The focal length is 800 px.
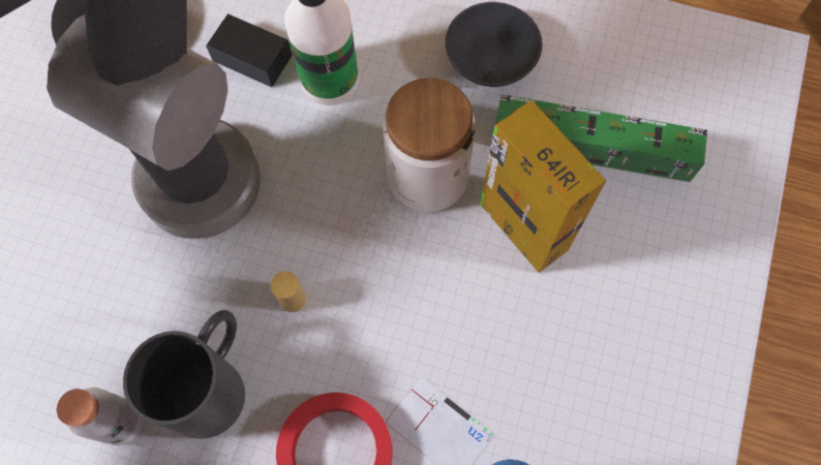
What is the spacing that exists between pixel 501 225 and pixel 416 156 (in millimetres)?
144

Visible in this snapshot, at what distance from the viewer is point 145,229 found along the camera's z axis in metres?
0.820

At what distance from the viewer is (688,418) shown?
749mm

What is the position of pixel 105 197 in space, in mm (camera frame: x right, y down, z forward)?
(-317, -37, 832)

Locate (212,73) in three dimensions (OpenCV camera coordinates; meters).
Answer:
(-0.158, -0.127, 0.640)

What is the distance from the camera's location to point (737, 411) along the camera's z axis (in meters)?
0.751

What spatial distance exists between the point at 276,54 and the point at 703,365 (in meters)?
0.534

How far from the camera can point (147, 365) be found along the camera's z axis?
0.694 metres

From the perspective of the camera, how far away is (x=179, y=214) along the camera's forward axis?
0.787 meters

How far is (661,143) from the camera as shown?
0.795m

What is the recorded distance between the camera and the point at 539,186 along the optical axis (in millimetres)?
658

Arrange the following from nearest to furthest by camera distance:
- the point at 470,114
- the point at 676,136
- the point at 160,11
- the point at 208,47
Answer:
the point at 160,11
the point at 470,114
the point at 676,136
the point at 208,47

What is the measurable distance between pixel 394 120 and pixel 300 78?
7.13 inches

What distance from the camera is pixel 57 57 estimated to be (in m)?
0.618

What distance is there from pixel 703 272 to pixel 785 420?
2.630 feet

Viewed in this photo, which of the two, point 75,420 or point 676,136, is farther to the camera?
point 676,136

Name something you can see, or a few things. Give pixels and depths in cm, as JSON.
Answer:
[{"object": "box", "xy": [537, 185], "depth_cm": 66.0}]

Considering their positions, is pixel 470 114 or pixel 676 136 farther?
pixel 676 136
